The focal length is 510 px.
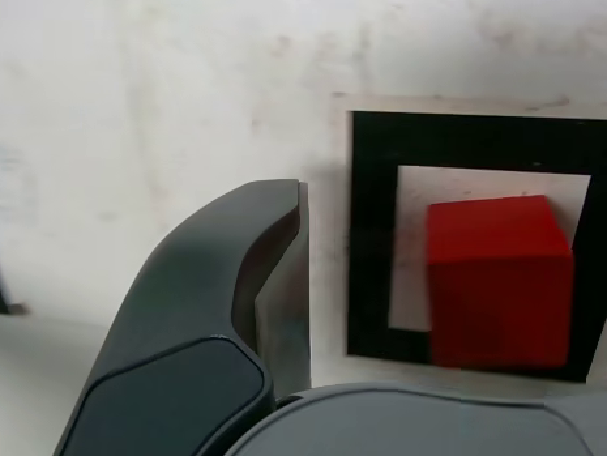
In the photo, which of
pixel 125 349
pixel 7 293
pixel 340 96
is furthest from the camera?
pixel 7 293

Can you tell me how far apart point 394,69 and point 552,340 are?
94mm

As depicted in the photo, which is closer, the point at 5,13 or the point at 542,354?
the point at 542,354

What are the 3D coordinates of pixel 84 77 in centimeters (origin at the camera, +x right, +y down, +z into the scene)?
(-8.0, -5.4, 18.5)

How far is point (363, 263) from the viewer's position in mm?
195

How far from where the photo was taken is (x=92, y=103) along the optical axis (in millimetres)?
189

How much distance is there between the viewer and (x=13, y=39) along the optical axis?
0.184 meters

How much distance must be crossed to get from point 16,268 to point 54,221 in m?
0.041

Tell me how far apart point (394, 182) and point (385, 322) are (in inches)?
2.38

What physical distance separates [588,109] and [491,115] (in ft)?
0.089

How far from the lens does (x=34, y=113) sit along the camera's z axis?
0.196m

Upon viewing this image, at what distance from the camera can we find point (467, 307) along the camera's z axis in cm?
14.9

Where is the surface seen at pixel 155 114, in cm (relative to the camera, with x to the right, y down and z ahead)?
(-5.4, -4.1, 18.5)

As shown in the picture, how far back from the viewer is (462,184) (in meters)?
0.173

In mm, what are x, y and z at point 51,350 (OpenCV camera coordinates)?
(-132, 64, 259)

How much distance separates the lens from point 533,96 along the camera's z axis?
15.6 cm

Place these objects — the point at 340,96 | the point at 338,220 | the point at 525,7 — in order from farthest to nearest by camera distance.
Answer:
1. the point at 338,220
2. the point at 340,96
3. the point at 525,7

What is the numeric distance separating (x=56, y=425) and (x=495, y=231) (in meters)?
0.268

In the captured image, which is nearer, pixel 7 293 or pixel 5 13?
pixel 5 13

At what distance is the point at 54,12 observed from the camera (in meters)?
0.176

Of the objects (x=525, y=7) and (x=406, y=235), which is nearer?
(x=525, y=7)

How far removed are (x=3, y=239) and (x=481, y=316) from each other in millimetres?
209

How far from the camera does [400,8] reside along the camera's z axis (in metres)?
0.153
